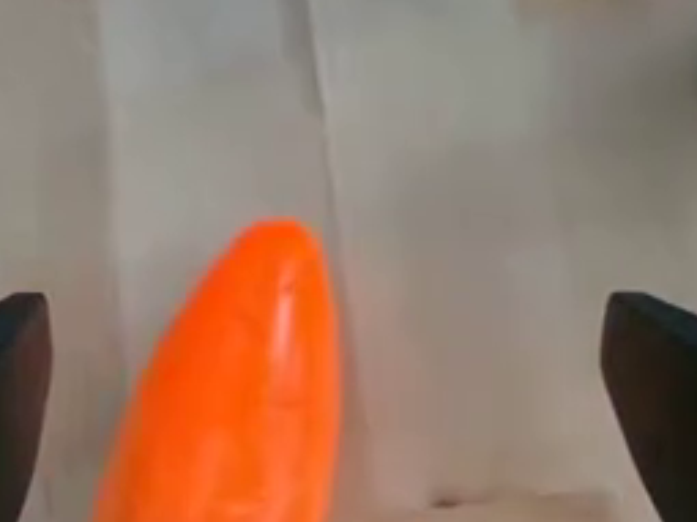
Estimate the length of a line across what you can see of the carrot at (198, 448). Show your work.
True size: about 3.6 cm
Edge pixels: (119, 436), (336, 470)
Size in the image = sqrt((336 - 119)^2 + (470 - 436)^2) = 220 px
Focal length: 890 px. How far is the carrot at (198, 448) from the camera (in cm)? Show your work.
Distance from the camera = focal length * true size / size in the image = 890 * 3.6 / 220 = 14.6 cm
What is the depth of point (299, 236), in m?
0.16
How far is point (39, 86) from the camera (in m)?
0.20
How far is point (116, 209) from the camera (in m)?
0.19
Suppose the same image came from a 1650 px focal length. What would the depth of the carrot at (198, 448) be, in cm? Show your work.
Distance from the camera = focal length * true size / size in the image = 1650 * 3.6 / 220 = 27.0 cm
